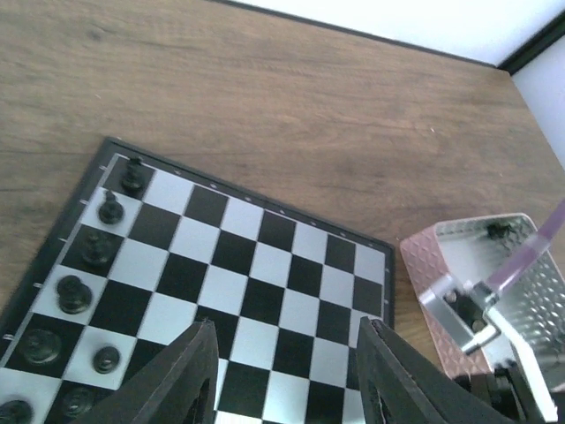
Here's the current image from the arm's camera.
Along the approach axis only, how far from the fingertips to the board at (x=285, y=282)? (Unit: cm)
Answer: Approximately 16.4 centimeters.
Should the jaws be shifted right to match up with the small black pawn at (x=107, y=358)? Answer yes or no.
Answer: No.
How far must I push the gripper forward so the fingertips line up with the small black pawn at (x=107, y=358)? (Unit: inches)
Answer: Approximately 3.3 inches.
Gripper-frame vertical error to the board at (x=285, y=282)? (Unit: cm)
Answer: 9.9 centimeters down.
